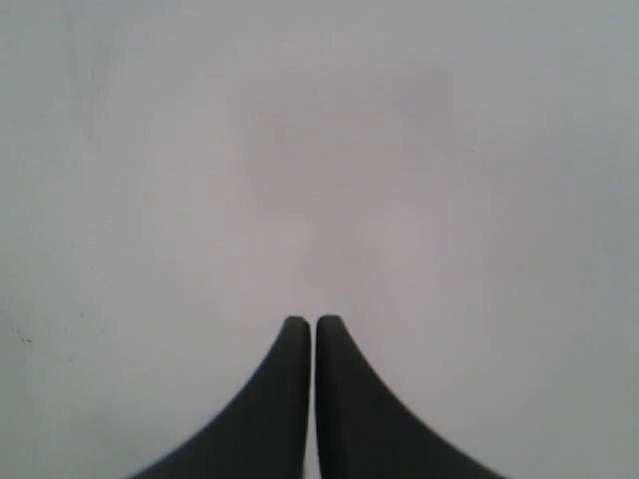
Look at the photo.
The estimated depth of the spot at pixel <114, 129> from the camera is 31.8 centimetres.
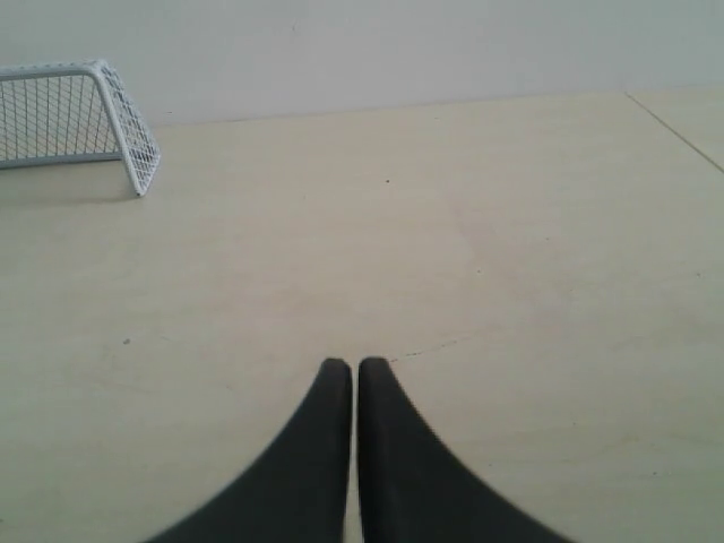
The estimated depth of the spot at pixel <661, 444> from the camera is 29.4 centimetres.
